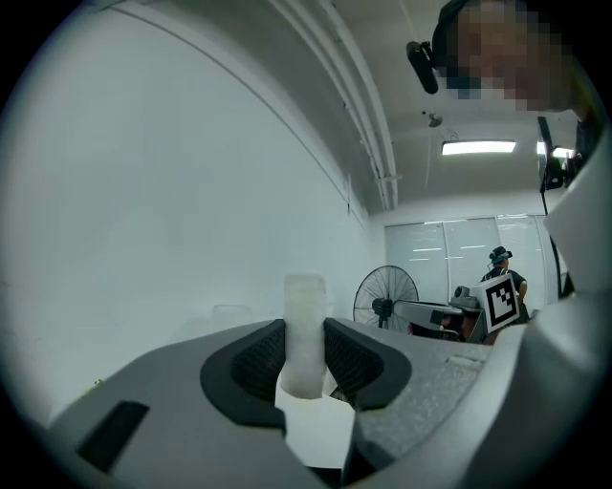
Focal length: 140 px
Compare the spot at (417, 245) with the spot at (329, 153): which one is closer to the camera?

The spot at (329, 153).

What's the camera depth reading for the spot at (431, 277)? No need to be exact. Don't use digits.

Two hundred fourteen centimetres.

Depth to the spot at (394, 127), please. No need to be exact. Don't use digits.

One hundred ninety-one centimetres.

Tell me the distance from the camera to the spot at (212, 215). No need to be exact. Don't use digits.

Forty-five centimetres.

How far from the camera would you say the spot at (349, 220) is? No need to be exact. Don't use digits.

One hundred seventy centimetres.

